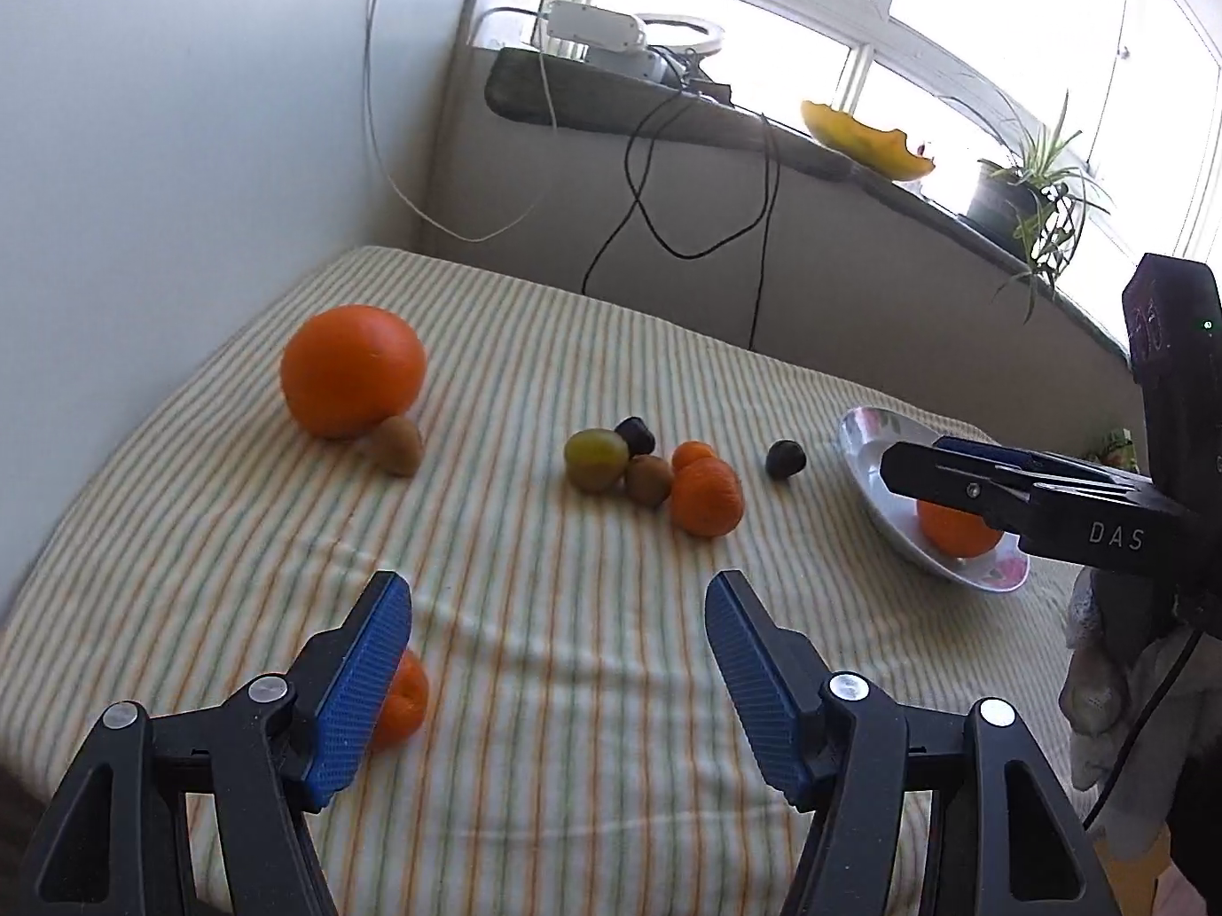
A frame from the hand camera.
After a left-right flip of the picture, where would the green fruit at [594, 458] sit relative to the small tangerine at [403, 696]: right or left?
Left.

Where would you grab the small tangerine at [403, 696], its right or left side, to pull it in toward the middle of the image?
Right.

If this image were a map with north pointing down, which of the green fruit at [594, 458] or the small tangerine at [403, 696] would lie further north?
The small tangerine.

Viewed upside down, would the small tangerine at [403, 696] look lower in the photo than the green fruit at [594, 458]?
No.

